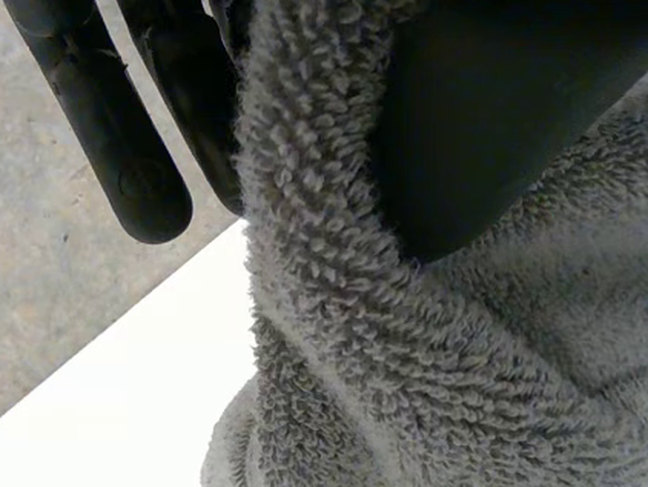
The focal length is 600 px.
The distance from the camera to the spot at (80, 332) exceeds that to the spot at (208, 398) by 25.0 cm.
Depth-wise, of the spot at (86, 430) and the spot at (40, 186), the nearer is the spot at (86, 430).
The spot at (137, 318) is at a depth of 60.6 cm.
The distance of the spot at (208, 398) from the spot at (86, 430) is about 12.9 cm.
